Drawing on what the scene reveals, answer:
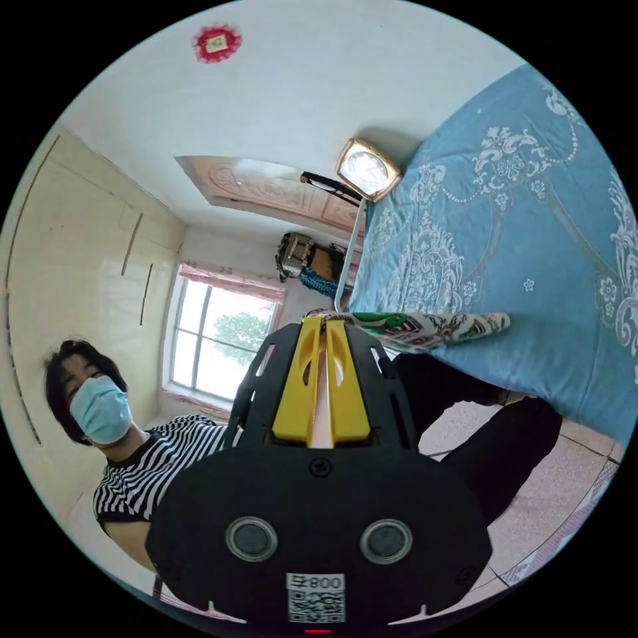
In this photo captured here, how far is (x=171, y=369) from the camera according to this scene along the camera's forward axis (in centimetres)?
347.9

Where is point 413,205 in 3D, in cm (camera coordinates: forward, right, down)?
(72.7, 43.7, -56.6)

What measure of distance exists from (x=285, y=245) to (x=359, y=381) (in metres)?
2.898

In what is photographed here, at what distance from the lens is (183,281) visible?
333.5 centimetres

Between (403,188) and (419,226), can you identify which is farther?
(403,188)

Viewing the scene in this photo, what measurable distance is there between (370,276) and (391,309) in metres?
0.378

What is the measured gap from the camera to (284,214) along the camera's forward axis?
2.242 meters

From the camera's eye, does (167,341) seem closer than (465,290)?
No

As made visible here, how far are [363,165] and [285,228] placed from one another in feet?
6.069

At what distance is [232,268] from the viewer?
3.227 metres

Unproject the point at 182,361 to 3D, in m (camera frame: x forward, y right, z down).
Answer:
(3.539, -3.240, 0.864)

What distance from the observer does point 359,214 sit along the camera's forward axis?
1.242m

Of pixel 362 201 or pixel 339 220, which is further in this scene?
pixel 339 220

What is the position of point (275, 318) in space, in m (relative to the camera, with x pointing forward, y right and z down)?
(3.542, -0.917, -0.099)

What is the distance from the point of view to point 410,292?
659mm

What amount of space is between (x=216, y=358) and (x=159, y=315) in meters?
1.569

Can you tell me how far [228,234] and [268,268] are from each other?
1.099 m

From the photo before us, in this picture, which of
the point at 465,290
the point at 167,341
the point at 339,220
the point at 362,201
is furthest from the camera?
the point at 167,341

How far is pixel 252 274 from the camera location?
3.298 m

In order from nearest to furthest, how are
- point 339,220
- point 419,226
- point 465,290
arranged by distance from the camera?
point 465,290, point 419,226, point 339,220

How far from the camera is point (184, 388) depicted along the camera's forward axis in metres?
3.536

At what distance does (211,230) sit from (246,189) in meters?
1.857

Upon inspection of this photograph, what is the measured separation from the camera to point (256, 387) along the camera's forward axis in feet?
0.239
